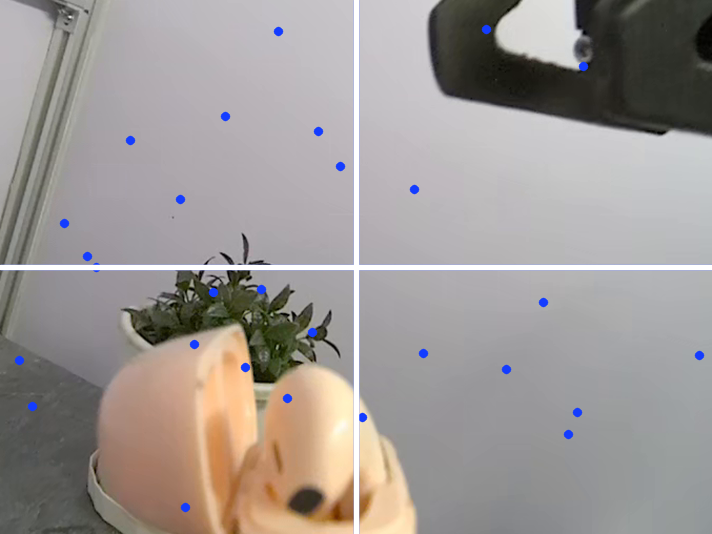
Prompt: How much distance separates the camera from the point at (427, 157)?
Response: 76.3 centimetres

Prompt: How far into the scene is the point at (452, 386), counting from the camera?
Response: 78.2 centimetres

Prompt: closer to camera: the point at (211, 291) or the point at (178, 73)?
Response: The point at (211, 291)

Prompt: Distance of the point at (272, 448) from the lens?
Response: 8.3 centimetres

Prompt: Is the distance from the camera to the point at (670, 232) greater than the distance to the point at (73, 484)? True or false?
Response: True

